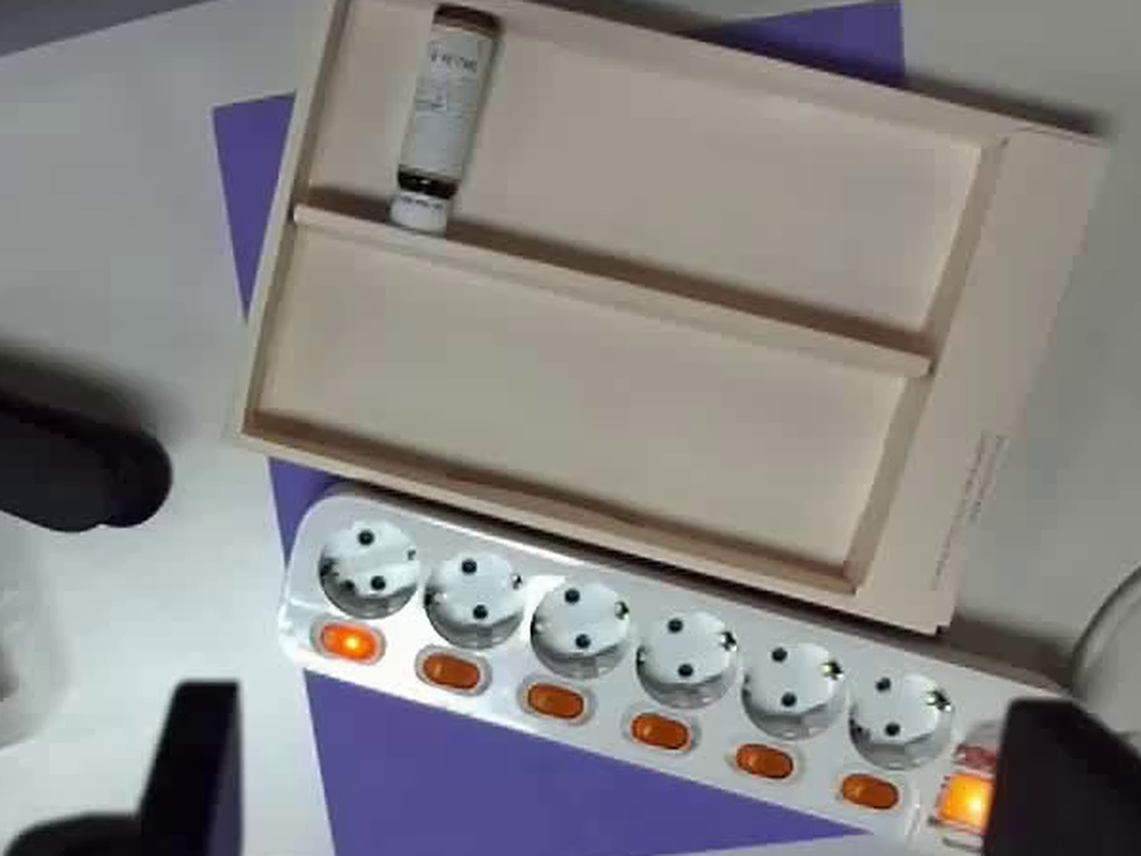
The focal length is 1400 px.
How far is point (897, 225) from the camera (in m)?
0.527
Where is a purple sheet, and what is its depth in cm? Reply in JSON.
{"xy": [460, 797], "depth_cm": 59.7}
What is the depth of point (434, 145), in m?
0.517
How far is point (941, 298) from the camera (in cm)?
52.4
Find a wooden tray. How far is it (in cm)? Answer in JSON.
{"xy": [689, 368], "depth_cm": 54.4}
